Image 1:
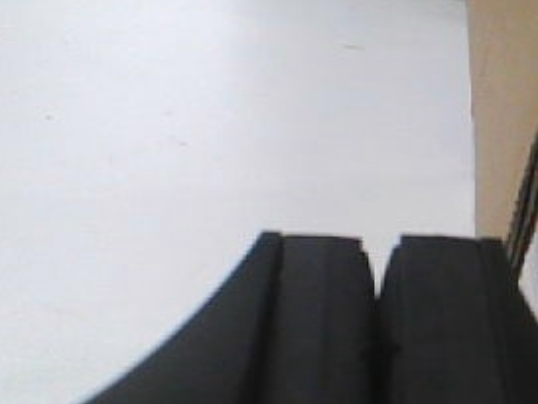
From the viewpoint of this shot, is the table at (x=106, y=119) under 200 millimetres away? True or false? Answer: false
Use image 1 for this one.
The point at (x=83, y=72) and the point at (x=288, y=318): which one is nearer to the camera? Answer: the point at (x=288, y=318)
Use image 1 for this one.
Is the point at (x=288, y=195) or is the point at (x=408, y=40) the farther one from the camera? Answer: the point at (x=408, y=40)
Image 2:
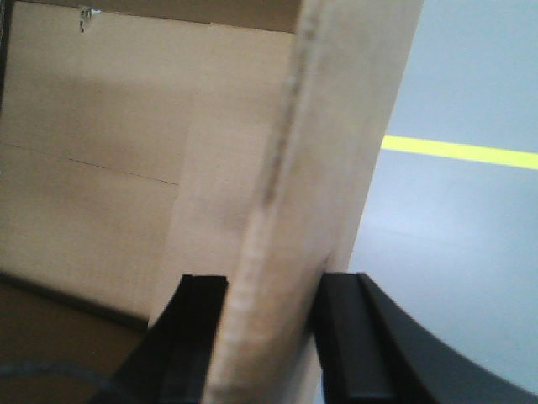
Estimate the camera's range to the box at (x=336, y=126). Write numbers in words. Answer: eighty-eight millimetres
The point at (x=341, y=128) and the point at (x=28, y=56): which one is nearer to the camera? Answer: the point at (x=341, y=128)
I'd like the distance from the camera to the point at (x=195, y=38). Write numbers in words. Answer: three hundred forty-one millimetres
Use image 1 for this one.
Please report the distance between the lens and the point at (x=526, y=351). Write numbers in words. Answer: ninety millimetres
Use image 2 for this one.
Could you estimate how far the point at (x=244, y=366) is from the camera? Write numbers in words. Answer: sixty-nine millimetres
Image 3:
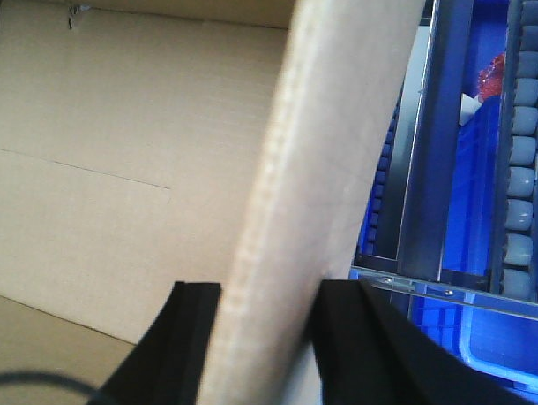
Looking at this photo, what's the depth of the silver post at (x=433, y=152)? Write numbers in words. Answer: four hundred forty-two millimetres
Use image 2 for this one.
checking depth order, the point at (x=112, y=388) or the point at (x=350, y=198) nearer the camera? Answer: the point at (x=112, y=388)
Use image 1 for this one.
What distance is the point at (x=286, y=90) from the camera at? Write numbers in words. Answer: five hundred sixty-seven millimetres
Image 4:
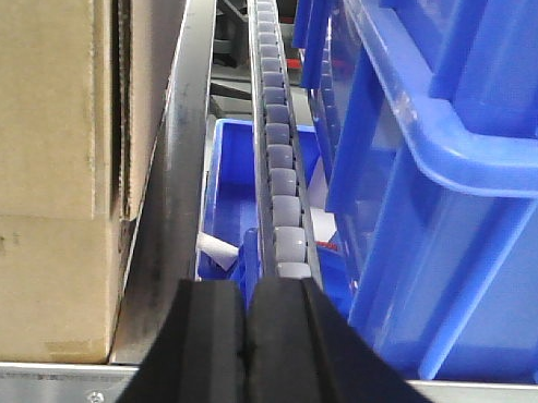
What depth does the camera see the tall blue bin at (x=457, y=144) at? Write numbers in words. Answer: one hundred ninety-eight millimetres
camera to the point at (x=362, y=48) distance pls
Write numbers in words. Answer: three hundred fourteen millimetres
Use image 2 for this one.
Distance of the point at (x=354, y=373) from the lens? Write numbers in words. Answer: seventy-four millimetres
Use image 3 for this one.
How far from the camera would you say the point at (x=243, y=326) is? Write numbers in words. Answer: seventy-two millimetres
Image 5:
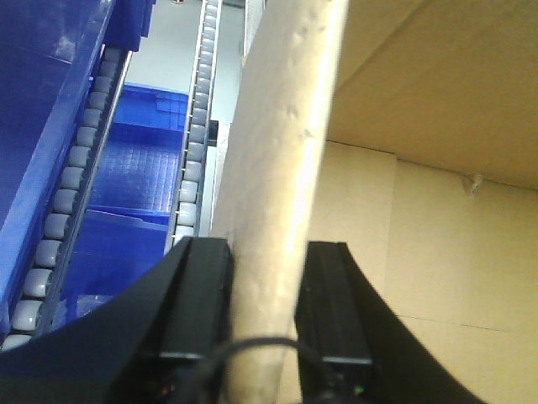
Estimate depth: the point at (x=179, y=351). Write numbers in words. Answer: seventy-six millimetres
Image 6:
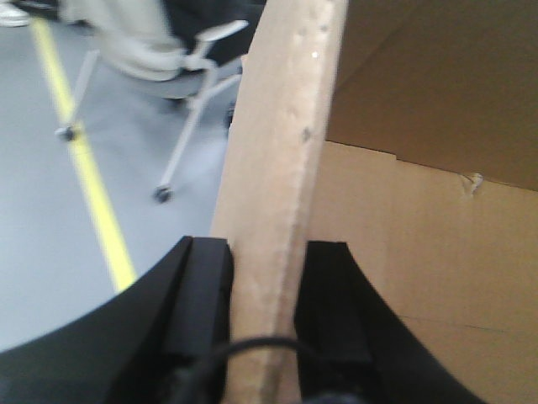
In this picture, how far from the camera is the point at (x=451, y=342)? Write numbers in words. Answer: three hundred twenty-three millimetres
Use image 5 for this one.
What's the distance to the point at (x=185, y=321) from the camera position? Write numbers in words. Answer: eighty-four millimetres
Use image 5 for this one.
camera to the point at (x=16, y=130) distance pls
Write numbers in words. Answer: five hundred twenty-five millimetres
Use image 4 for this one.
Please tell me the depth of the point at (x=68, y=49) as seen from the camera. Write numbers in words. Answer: one hundred sixty millimetres
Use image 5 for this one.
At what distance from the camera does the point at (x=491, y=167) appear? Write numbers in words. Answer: three hundred fifty millimetres
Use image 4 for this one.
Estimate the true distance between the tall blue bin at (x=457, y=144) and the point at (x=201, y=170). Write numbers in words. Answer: two hundred forty-eight millimetres
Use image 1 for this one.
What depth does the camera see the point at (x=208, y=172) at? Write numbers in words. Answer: four hundred eighty-five millimetres
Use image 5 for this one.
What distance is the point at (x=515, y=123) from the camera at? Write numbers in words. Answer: two hundred seventy-six millimetres
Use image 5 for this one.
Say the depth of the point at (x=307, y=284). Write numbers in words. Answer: ninety-seven millimetres
